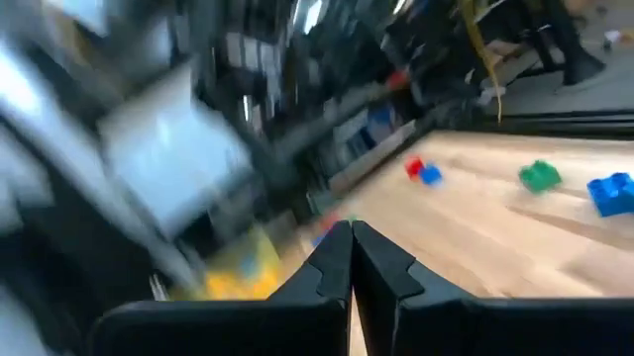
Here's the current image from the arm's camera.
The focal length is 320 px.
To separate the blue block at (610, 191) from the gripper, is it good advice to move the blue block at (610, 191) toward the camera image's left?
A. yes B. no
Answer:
B
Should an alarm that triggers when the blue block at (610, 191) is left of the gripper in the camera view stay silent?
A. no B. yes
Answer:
B
